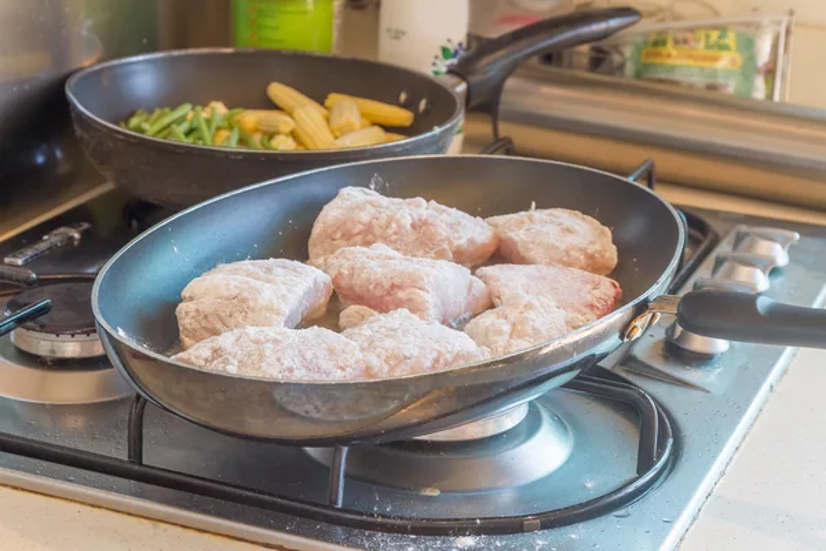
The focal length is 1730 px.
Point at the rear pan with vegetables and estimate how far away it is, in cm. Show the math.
Pixel: (302, 75)
Opposite edges: (79, 137), (636, 21)
Size in pixels = √((636 - 79)² + (137 - 21)²) = 569 px
True size ≈ 40.2 cm
Distance from the camera = focal length · true size / size in pixels = 1730 · 40.2 / 569 = 122.2 cm
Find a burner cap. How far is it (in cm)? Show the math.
Pixel: (61, 310)
Opposite edges: (6, 305), (91, 310)
Size in pixels = √((91 - 6)² + (310 - 305)²) = 85 px
True size ≈ 4.9 cm
Distance from the camera = focal length · true size / size in pixels = 1730 · 4.9 / 85 = 99.7 cm
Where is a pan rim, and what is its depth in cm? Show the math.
Pixel: (365, 382)
Opposite edges: (92, 303), (679, 258)
Size in pixels = √((679 - 92)² + (303 - 258)²) = 589 px
True size ≈ 28.1 cm
Distance from the camera = focal length · true size / size in pixels = 1730 · 28.1 / 589 = 82.5 cm
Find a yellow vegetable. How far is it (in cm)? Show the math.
Pixel: (375, 110)
Opposite edges: (326, 97), (412, 121)
Size in pixels = √((412 - 326)² + (121 - 97)²) = 89 px
True size ≈ 6.3 cm
Distance from the camera = focal length · true size / size in pixels = 1730 · 6.3 / 89 = 122.5 cm
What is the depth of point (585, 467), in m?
0.917
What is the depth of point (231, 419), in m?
0.811
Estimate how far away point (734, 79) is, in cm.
133.6
